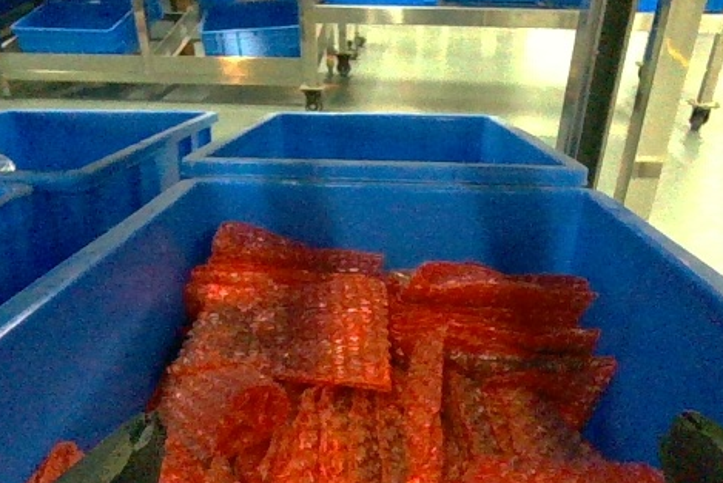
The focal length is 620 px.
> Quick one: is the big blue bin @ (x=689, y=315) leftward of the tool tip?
No
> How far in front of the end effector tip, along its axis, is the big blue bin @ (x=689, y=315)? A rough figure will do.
21 centimeters
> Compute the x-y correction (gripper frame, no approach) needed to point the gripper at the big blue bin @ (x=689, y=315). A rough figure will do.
Right: 17 centimeters, then down: 11 centimeters
